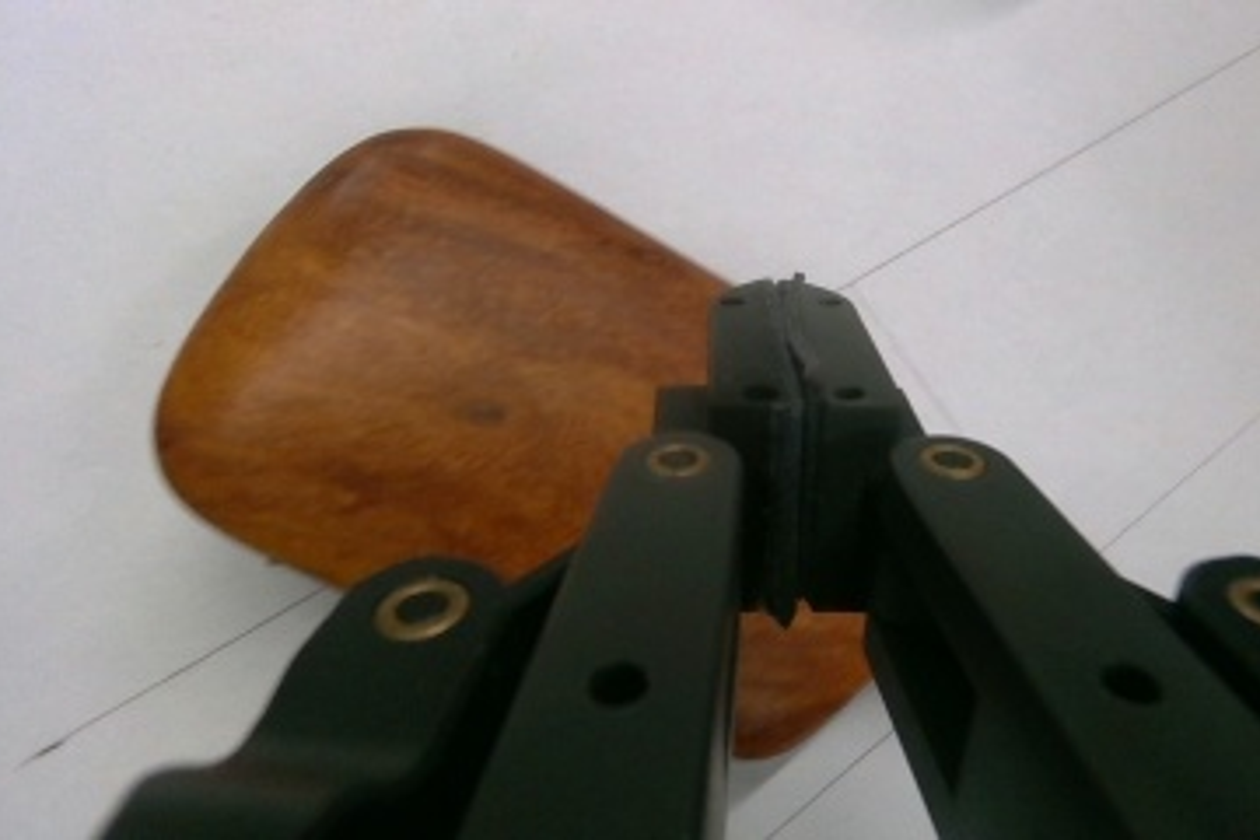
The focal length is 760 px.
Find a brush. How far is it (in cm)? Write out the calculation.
Position in the image: (453, 393)
Edge pixels: (311, 574), (556, 182)
Size in the image = √((556 - 311)² + (574 - 182)²) = 462 px
Physical size ≈ 7.9 cm
Depth = focal length × physical size / size in the image = 760 × 7.9 / 462 = 13.0 cm
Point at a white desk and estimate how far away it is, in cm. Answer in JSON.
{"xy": [1209, 264], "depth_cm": 22.5}
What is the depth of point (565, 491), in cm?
12.4
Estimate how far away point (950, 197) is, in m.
0.215
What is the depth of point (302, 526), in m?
0.115
